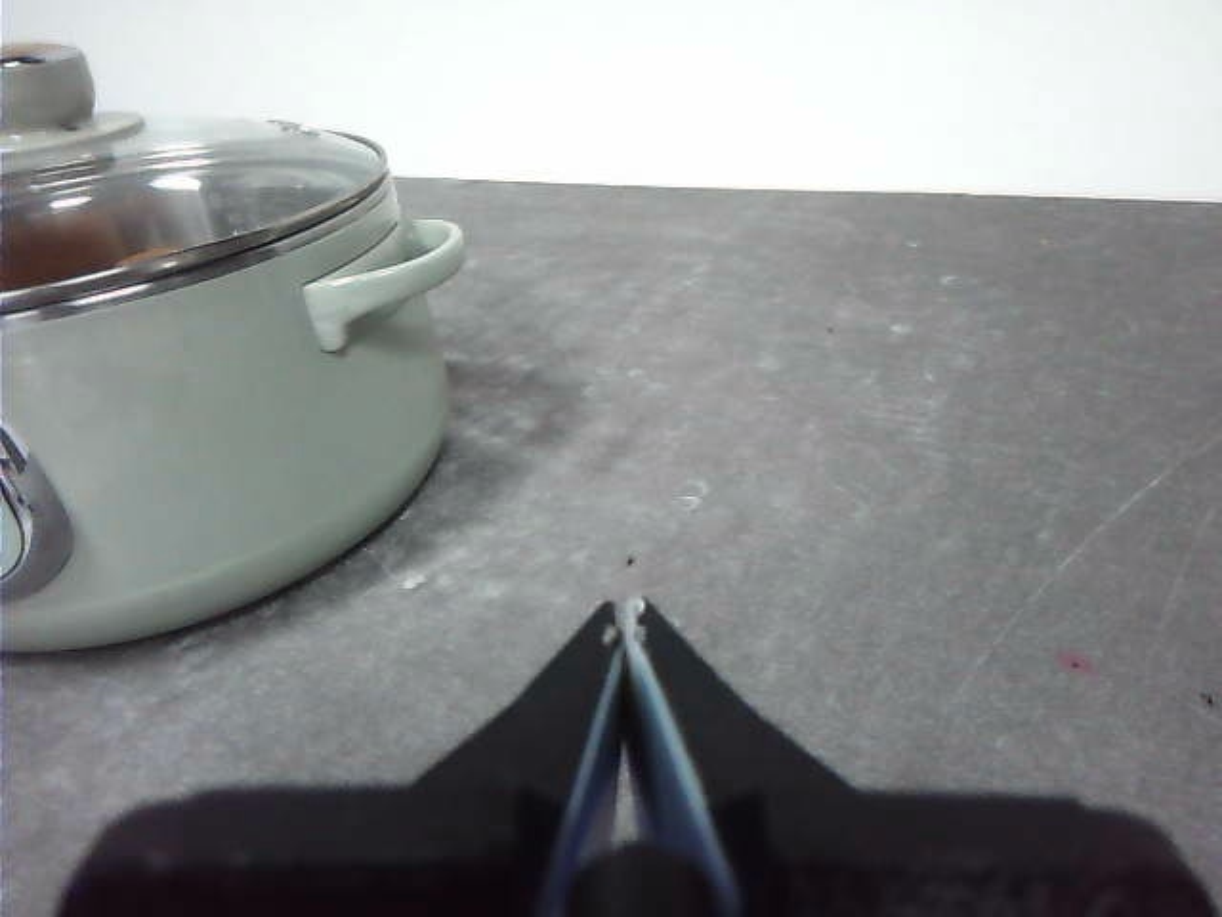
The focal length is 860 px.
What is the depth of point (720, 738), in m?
0.09
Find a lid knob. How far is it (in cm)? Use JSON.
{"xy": [44, 77], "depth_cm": 29.8}
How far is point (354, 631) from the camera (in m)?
0.32
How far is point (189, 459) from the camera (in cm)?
28.0
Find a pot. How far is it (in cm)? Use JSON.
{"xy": [226, 371], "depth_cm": 27.8}
